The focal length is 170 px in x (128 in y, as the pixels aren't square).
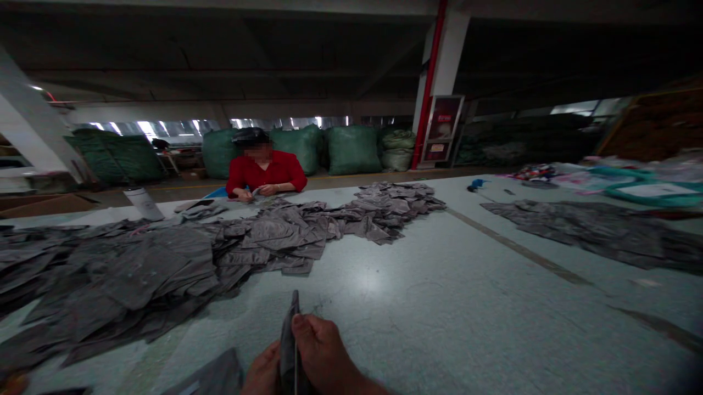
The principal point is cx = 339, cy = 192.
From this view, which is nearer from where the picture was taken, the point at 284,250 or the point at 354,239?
the point at 284,250

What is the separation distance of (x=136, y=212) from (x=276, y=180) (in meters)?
0.738

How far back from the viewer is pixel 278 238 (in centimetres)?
57.7

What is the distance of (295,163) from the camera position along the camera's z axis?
1.197 metres

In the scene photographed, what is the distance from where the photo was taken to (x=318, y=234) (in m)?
0.617

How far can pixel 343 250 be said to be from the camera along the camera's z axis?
564 millimetres

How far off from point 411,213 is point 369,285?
0.447m

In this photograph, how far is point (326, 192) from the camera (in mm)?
1167

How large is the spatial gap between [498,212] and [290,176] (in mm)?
1190

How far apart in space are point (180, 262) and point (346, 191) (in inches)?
35.95

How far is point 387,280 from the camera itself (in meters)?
0.442

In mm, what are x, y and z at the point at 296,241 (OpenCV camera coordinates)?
(-149, 223, 578)

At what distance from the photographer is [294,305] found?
252 mm

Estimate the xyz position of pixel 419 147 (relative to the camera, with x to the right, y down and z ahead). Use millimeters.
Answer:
(2201, -1650, 4649)

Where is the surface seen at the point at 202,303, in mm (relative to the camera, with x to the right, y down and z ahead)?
(-313, 337, 381)

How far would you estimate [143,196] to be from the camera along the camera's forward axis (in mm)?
828

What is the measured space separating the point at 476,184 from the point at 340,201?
94.9 cm

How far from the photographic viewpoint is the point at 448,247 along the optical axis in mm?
565

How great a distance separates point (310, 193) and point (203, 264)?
0.792 m
